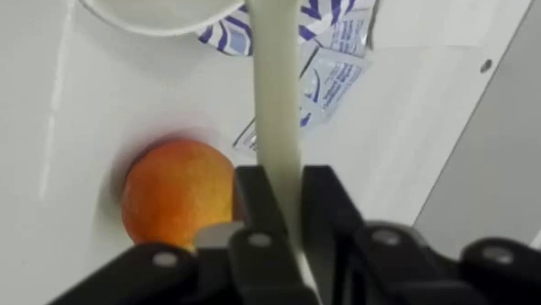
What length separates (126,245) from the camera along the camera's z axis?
0.46 metres

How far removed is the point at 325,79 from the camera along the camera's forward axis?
0.47 metres

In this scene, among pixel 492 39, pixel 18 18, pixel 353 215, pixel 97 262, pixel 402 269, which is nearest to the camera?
pixel 402 269

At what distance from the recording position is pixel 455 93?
22.65 inches

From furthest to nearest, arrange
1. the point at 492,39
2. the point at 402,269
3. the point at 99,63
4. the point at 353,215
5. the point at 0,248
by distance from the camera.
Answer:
1. the point at 492,39
2. the point at 0,248
3. the point at 99,63
4. the point at 353,215
5. the point at 402,269

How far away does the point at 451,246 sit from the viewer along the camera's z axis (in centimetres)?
65.5

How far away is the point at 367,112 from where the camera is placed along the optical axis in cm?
52.6

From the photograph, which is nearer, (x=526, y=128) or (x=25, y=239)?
(x=25, y=239)

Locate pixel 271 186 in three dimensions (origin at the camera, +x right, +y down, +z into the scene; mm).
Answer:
(0, 8, 158)

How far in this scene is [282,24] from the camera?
0.535 feet

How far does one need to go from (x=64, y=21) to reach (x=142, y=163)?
10.3cm

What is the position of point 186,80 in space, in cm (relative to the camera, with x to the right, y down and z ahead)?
(-5.1, -4.3, 40.2)

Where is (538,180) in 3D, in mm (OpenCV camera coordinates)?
(212, 22, 585)

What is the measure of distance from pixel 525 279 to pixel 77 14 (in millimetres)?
270

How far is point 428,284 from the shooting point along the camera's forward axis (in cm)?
11.1

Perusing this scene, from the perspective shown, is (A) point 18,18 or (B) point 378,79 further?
(B) point 378,79

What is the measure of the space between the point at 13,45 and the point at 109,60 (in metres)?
0.06

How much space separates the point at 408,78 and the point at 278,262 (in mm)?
425

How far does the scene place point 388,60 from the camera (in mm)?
502

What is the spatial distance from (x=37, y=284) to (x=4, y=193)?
0.289 feet

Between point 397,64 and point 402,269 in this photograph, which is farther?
point 397,64

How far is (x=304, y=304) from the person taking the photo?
0.335 feet
